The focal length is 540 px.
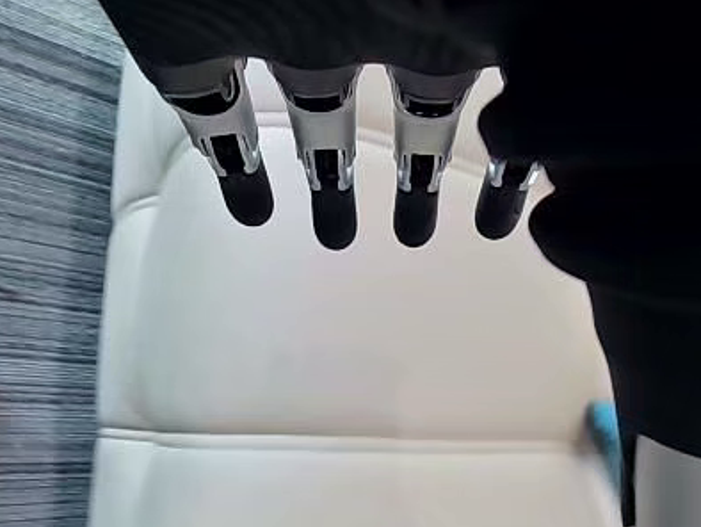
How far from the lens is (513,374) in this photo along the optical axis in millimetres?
404

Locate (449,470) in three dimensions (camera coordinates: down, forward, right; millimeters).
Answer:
(145, 359, 68)

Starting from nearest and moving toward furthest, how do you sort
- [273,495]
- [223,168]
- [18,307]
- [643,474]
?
[643,474], [223,168], [273,495], [18,307]

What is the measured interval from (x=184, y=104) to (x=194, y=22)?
39 millimetres

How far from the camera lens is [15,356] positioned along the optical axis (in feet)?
1.952

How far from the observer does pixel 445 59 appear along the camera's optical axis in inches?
3.11

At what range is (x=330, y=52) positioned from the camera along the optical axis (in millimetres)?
79

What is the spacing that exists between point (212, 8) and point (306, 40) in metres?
0.012

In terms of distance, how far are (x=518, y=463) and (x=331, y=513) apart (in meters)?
0.163

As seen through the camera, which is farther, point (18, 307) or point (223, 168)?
point (18, 307)

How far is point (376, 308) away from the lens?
35.0cm

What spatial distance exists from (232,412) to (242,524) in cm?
6.2

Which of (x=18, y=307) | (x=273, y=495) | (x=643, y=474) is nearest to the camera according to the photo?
(x=643, y=474)

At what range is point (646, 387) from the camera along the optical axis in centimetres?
5.7

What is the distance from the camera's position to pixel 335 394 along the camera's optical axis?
32.9 cm

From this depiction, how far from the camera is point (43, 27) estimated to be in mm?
673

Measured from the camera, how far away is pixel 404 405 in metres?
0.350

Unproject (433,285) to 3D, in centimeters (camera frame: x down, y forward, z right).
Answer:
(1.6, 37.5, 5.8)

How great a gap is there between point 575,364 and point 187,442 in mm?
322

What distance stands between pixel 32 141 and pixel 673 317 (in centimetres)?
71.0

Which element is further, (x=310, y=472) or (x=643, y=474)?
(x=310, y=472)

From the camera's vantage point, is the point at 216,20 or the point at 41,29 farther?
the point at 41,29

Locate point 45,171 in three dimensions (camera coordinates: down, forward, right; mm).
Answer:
(-94, 647, -318)
